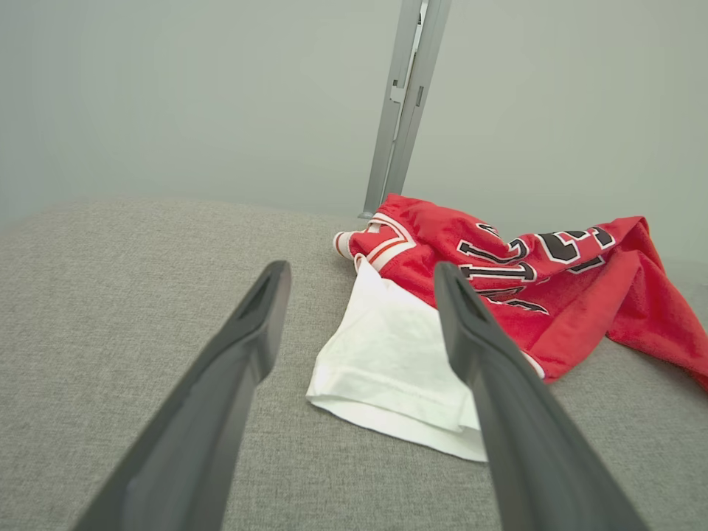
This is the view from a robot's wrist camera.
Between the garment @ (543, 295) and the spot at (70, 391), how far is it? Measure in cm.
34.3 centimetres
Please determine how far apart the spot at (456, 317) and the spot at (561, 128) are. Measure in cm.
76.9 centimetres
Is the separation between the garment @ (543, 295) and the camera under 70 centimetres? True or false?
true
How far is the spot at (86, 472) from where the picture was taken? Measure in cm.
16.6 centimetres
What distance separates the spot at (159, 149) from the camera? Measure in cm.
67.0 centimetres
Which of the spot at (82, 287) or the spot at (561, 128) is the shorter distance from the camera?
the spot at (82, 287)
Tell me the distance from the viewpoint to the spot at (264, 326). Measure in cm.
8.2 centimetres
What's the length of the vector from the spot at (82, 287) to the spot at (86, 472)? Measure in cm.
14.8 centimetres
